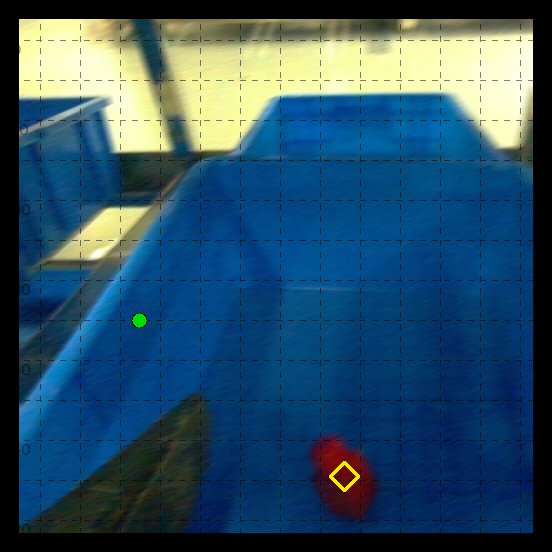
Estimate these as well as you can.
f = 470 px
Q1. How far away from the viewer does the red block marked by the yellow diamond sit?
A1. Roughly 0.32 meters from the viewpoint.

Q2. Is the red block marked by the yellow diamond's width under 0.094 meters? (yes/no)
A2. Yes.

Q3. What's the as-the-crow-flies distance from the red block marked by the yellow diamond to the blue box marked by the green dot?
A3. About 0.18 meters.

